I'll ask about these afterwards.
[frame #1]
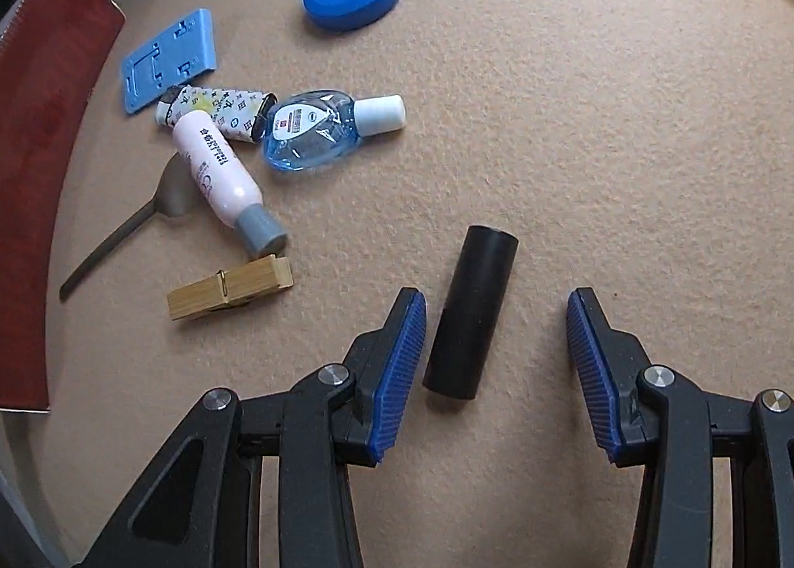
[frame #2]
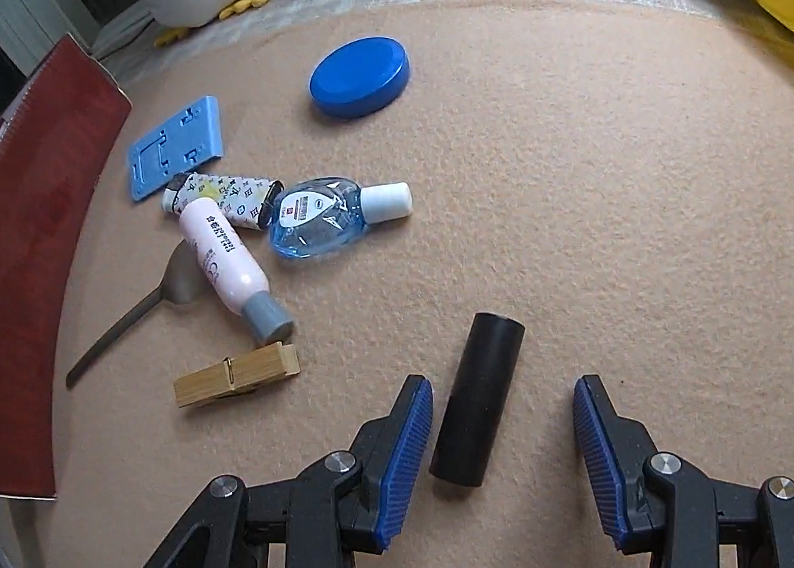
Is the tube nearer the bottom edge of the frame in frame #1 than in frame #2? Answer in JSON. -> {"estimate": "no"}
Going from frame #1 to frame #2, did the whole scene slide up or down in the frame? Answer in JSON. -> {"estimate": "down"}
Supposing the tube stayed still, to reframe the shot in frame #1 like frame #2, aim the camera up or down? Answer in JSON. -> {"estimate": "up"}
